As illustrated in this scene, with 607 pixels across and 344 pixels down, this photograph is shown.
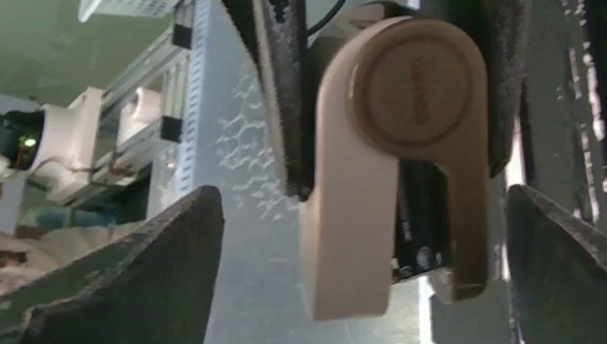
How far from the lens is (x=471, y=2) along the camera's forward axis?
4.21 inches

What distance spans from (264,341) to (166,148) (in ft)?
1.063

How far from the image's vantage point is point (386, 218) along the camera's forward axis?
111mm

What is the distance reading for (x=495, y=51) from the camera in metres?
0.104

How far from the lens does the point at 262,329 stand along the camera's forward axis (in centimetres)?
49.4

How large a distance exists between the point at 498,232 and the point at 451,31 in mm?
233

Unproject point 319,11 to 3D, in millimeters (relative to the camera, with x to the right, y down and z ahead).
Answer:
(15, -142, 518)

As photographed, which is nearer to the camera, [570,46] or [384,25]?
[384,25]

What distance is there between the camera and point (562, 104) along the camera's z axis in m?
0.300

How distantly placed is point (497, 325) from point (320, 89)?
0.249 m

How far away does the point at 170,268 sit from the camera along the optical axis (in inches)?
4.44

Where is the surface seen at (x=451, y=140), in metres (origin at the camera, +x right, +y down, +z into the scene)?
(0.027, -0.006, 0.105)

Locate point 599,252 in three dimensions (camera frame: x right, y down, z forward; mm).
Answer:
(50, 14, 96)

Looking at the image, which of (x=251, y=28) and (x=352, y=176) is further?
(x=251, y=28)

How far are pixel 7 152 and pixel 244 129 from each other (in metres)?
0.523

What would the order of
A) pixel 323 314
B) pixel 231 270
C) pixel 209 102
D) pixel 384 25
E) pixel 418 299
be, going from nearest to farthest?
1. pixel 384 25
2. pixel 323 314
3. pixel 418 299
4. pixel 231 270
5. pixel 209 102

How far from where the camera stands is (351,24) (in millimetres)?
106

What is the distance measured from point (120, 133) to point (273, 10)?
0.815 metres

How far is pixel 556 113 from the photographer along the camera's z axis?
30.2 centimetres

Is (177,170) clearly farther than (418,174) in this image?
Yes

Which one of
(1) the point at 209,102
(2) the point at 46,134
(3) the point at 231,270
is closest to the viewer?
(3) the point at 231,270

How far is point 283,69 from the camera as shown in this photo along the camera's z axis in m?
0.104
